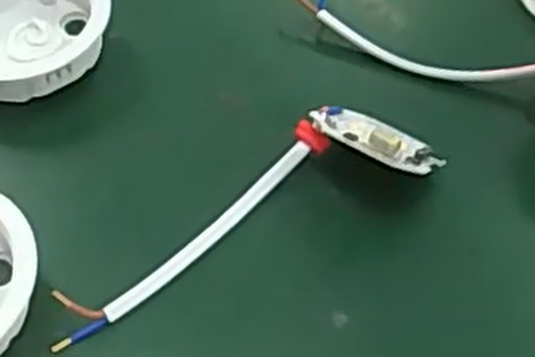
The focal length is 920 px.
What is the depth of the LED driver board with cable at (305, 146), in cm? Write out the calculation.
Endpoints: (51, 345), (441, 158)
Actual span ≈ 15.2 cm
Span in pixels = √((441 − 51)² + (345 − 158)²) = 433 px
Depth = focal length × actual span / span in pixels = 920 × 15.2 / 433 = 32.3 cm
